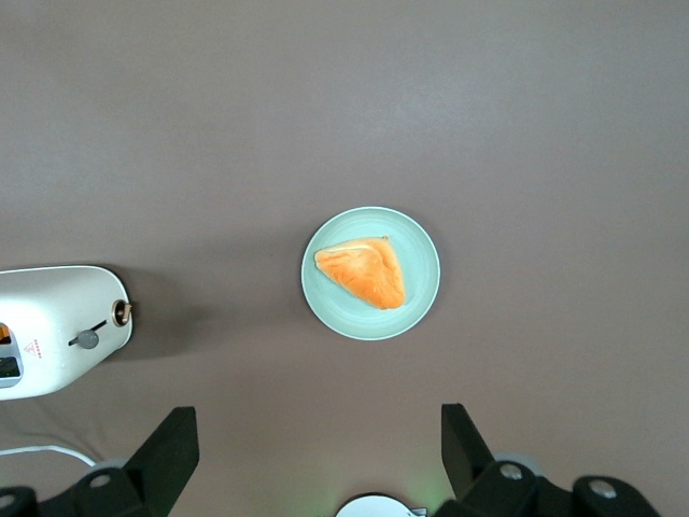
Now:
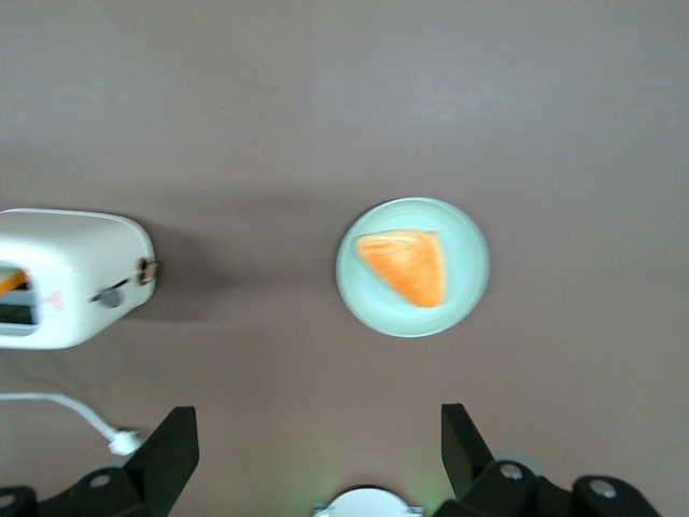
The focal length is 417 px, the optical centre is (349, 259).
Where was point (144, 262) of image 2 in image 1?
[120, 304]
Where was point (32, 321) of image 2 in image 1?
[18, 372]
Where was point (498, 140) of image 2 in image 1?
[430, 144]
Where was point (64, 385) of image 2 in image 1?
[61, 435]
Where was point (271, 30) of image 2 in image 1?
[208, 77]
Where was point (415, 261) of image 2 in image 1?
[370, 265]
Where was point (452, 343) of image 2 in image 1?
[423, 339]
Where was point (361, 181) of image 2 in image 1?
[311, 200]
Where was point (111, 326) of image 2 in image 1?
[95, 369]
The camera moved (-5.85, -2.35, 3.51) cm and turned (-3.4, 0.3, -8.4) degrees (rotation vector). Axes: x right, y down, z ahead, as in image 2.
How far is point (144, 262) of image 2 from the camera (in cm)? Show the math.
Same point in image 1: (120, 304)
Lens distortion: small
With the camera's turn undone = (120, 304) rotated by (3.4, -0.3, 8.4) degrees = (115, 245)
Shift in x = 115 - 144 = -29 px
Pixels from centre = 115 - 349 = -234 px
Depth = (focal length * move right - pixels from centre * move ahead) / shift = (417 * (-5.85) - (-234) * 3.51) / (-29) = (-2439.45 - (-821.34)) / (-29) = -1618.11 / (-29) = 55.8 cm
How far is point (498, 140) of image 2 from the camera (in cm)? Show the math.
Same point in image 1: (430, 144)
Lens distortion: small
With the camera's turn undone = (430, 144) rotated by (3.4, -0.3, 8.4) degrees = (447, 130)
Shift in x = 447 - 498 = -51 px
Pixels from centre = 447 - 349 = 98 px
Depth = (focal length * move right - pixels from centre * move ahead) / shift = (417 * (-5.85) - 98 * 3.51) / (-51) = (-2439.45 - 343.98) / (-51) = -2783.43 / (-51) = 54.6 cm
